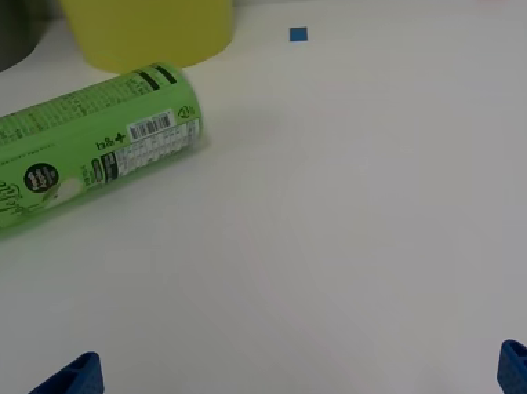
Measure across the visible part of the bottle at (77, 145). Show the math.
True span ≈ 6.2 cm
Endpoints: (59, 97), (94, 189)
Apparent span = sqrt((94 - 59)^2 + (189 - 97)^2) = 98 px
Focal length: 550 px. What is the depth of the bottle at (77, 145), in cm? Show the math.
Distance from the camera = focal length * true span / apparent span = 550 * 6.2 / 98 = 34.8 cm
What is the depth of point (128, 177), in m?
0.387
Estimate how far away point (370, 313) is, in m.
0.282
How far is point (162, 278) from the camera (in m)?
0.307
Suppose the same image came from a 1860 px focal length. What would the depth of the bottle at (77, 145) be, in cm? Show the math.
Distance from the camera = focal length * true span / apparent span = 1860 * 6.2 / 98 = 117.7 cm
